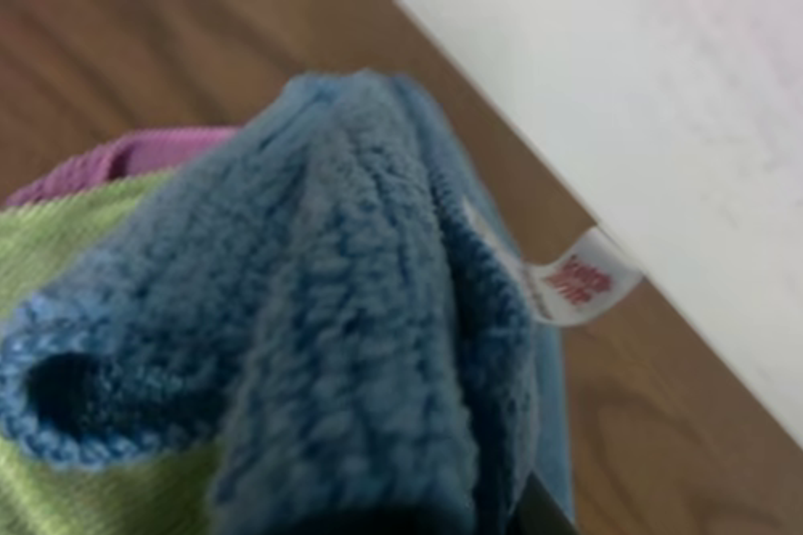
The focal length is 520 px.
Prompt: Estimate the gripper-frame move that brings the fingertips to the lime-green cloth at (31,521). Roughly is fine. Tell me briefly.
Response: Move 11 cm left, 4 cm down and 2 cm forward.

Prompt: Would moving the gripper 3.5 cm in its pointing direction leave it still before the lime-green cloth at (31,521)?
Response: no

